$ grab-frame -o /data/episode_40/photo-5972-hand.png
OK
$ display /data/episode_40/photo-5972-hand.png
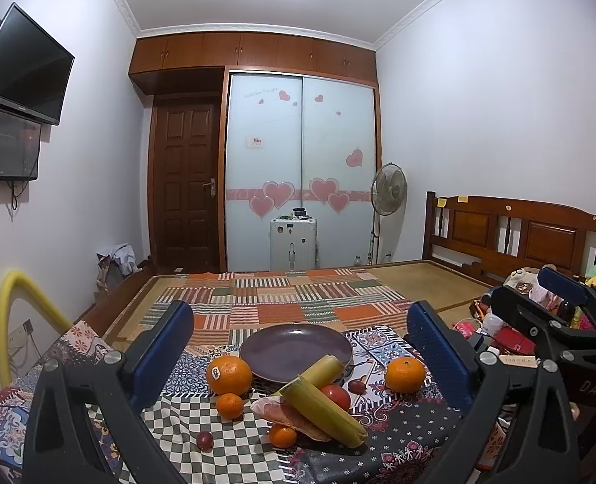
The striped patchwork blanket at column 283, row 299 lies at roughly 1.153 metres from the camera.
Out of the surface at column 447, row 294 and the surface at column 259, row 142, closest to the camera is the surface at column 447, row 294.
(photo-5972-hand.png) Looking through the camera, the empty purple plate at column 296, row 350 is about 0.445 metres away.
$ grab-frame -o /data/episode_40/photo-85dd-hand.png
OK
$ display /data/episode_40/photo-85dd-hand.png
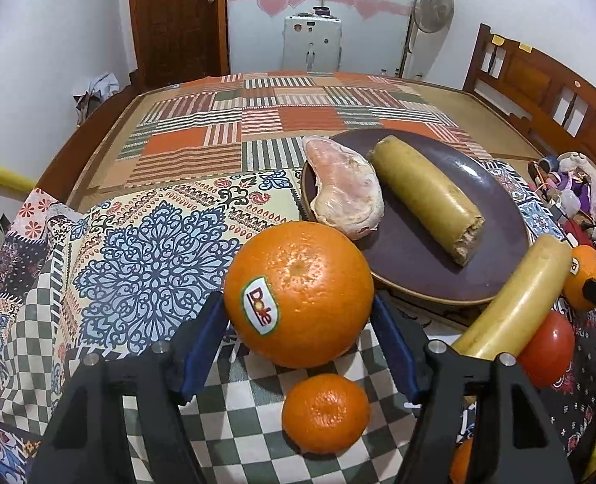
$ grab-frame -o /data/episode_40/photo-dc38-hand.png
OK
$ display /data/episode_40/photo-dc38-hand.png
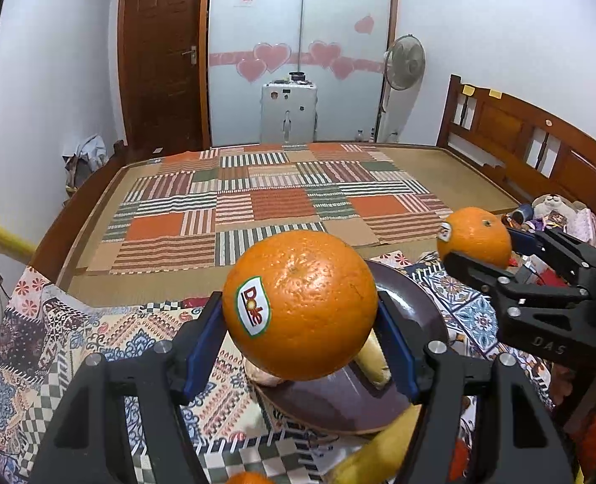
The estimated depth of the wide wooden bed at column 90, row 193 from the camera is 0.691 metres.
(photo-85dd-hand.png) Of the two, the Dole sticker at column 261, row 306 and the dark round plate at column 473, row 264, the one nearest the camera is the Dole sticker.
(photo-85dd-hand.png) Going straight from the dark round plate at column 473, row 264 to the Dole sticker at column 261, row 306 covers 0.146 metres.
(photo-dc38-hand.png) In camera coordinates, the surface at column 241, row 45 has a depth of 1.439 metres.
